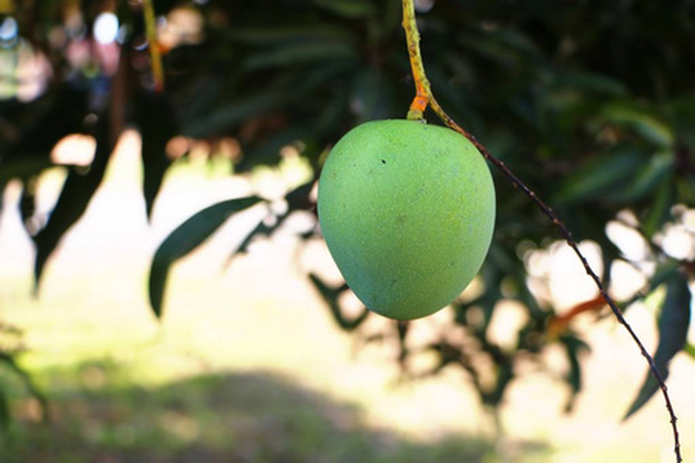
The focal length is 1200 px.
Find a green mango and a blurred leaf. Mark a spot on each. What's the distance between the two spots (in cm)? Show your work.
Green mango: pixel (406, 215), depth ~ 56.4 cm
Blurred leaf: pixel (73, 198), depth ~ 91.9 cm
Difference across the image ~ 23.9 cm
Depth difference = 91.9 - 56.4 = 35.5 cm
Distance = sqrt(difference across the image**2 + depth difference**2) = sqrt(23.9**2 + 35.5**2) = 42.8 cm
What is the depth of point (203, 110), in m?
1.111
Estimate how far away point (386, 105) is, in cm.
94.7
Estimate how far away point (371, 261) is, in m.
0.574
